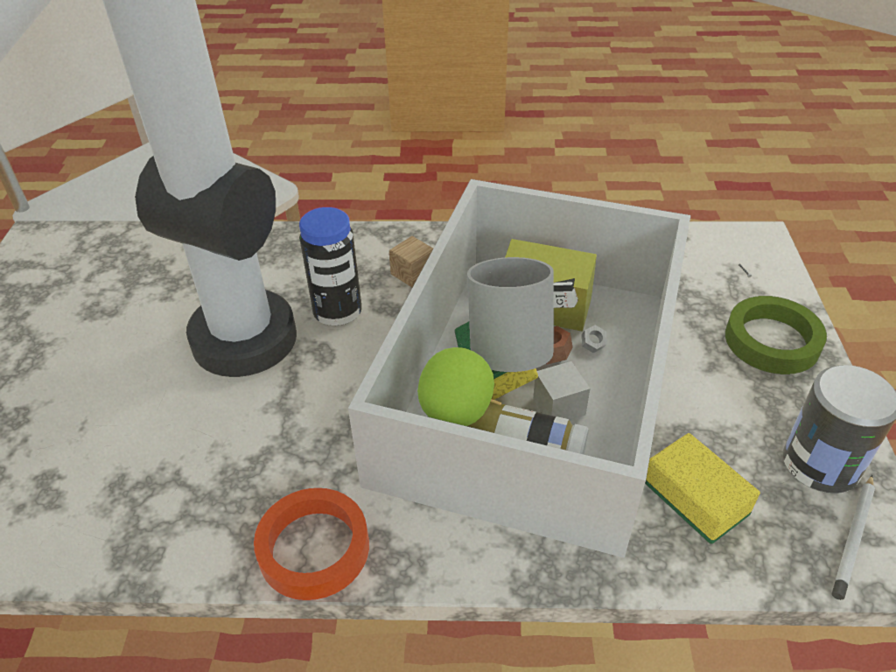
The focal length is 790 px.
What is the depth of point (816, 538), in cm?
73.1
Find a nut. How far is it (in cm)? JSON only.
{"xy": [598, 334], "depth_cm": 90.5}
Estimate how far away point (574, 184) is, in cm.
245.9
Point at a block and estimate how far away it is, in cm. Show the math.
Pixel: (562, 391)
Edges: (534, 401), (587, 385)
Apparent size = √((587 − 534)² + (401 − 385)²) = 55 px
Physical size ≈ 6.0 cm
Distance = focal length × physical size / apparent size = 790 × 6.0 / 55 = 86.2 cm
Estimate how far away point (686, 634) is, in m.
1.417
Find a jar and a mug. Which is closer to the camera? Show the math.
Jar: pixel (331, 265), depth ≈ 87.5 cm
Mug: pixel (511, 312), depth ≈ 73.0 cm
Compare the depths: 73.0 < 87.5
Answer: mug
